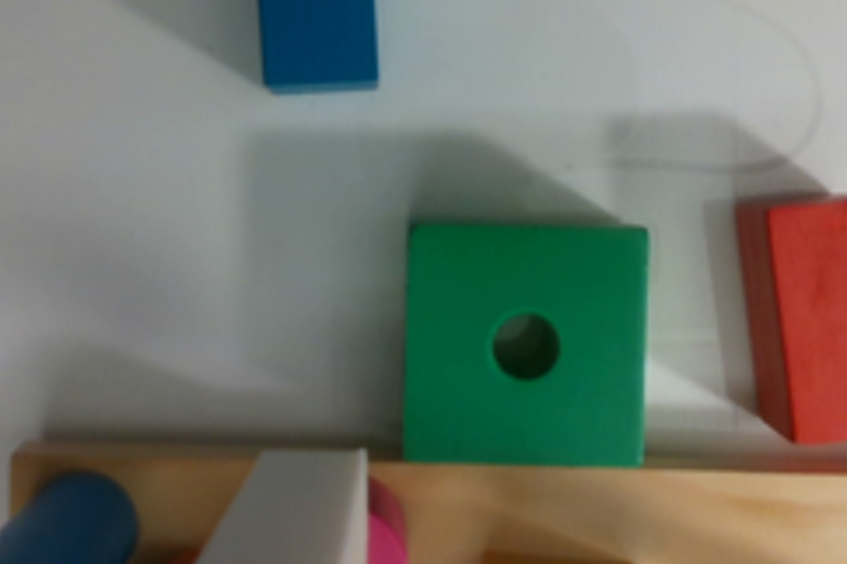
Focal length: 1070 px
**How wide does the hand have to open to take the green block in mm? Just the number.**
58

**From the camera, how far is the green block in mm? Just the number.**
266

